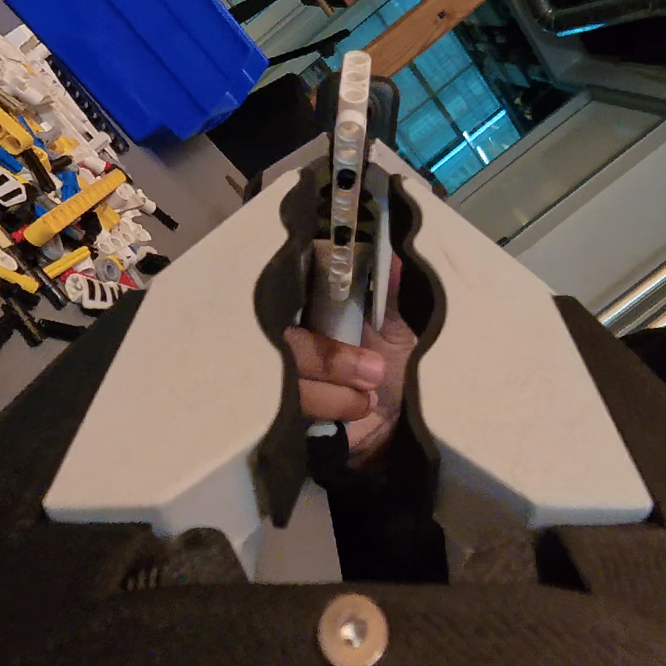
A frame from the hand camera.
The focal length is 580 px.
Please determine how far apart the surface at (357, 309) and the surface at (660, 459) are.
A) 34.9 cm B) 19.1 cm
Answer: B
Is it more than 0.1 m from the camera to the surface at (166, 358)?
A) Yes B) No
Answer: B
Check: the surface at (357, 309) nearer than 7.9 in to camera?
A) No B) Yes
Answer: A
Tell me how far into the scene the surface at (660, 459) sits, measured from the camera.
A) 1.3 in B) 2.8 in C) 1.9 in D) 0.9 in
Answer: B
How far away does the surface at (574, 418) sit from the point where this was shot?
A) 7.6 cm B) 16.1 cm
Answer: A
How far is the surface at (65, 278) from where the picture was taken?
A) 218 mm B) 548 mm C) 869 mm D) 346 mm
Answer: A
